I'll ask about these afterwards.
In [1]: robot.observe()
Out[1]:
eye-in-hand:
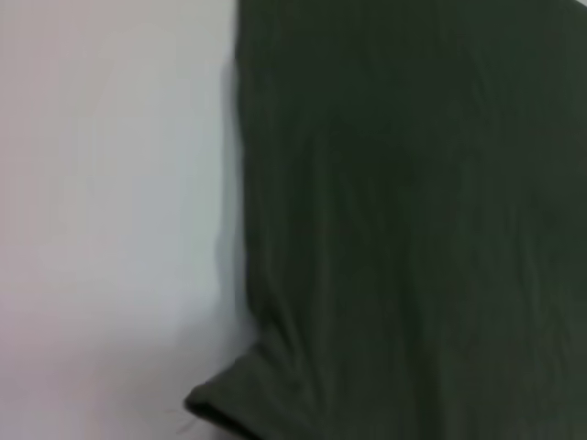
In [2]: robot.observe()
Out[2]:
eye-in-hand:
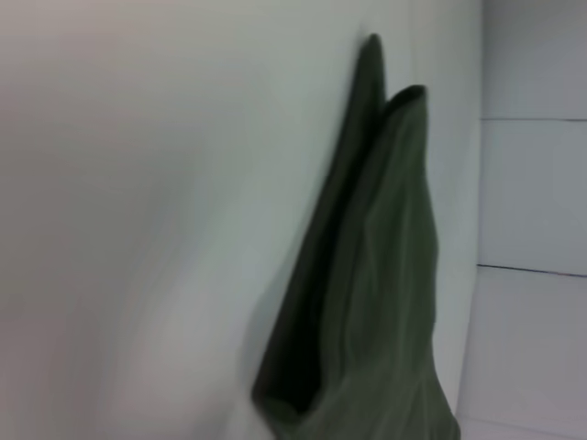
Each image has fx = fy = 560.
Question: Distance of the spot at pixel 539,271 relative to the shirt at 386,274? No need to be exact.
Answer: ~113 cm

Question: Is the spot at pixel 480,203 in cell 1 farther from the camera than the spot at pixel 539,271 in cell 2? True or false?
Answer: false

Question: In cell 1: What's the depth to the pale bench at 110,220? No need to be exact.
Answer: ~30 cm

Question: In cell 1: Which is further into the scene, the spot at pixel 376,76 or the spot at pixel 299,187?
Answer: the spot at pixel 376,76

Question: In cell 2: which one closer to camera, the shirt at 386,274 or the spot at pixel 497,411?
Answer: the shirt at 386,274

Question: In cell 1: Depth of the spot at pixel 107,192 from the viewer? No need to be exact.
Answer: ~30 cm

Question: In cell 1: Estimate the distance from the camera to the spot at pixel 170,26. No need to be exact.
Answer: ~36 cm

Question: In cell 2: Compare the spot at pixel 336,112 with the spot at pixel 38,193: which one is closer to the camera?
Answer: the spot at pixel 38,193

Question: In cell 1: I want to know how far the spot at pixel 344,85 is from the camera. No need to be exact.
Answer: ~42 cm

